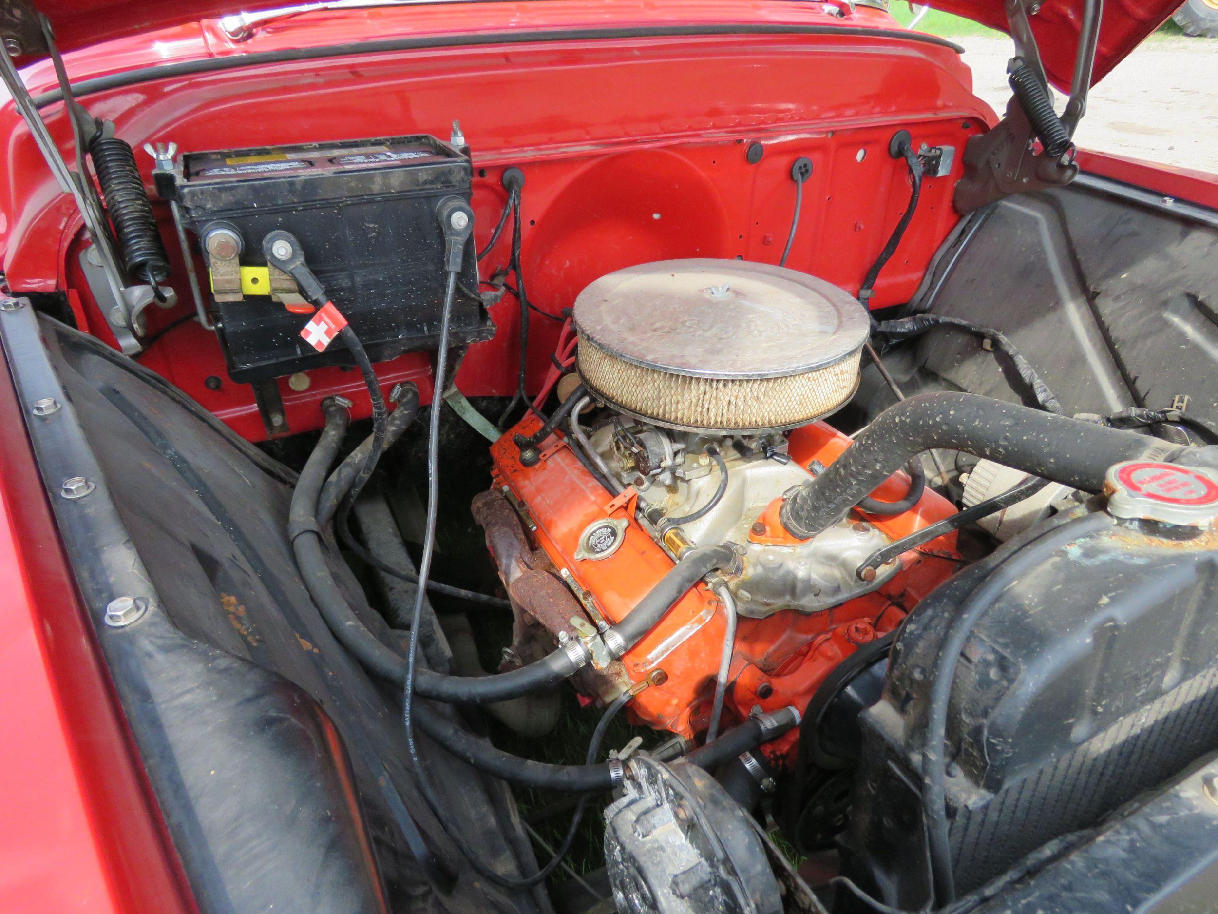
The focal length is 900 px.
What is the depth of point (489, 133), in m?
1.12
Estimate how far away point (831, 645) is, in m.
1.02
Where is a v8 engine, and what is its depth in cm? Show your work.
Pixel: (698, 484)
Opposite edges: (691, 261), (716, 729)
Size in pixels = √((716 - 691)² + (729 - 261)²) = 469 px
Actual size ≈ 54.6 cm
Depth = focal length × actual size / size in pixels = 900 × 54.6 / 469 = 104.8 cm
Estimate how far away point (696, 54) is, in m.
1.20
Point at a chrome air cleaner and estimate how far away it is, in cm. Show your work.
Pixel: (719, 345)
Opposite edges: (580, 335), (860, 350)
Size in pixels = √((860 - 580)² + (350 - 335)²) = 280 px
Actual size ≈ 31.4 cm
Depth = focal length × actual size / size in pixels = 900 × 31.4 / 280 = 100.9 cm
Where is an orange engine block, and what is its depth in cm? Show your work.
Pixel: (698, 613)
Opposite edges: (493, 551), (892, 628)
Size in pixels = √((892 - 493)² + (628 - 551)²) = 406 px
Actual size ≈ 47.4 cm
Depth = focal length × actual size / size in pixels = 900 × 47.4 / 406 = 105.1 cm
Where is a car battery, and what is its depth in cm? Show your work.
Pixel: (337, 244)
Opposite edges: (181, 224), (476, 261)
Size in pixels = √((476 - 181)² + (261 - 224)²) = 297 px
Actual size ≈ 31.0 cm
Depth = focal length × actual size / size in pixels = 900 × 31.0 / 297 = 93.9 cm
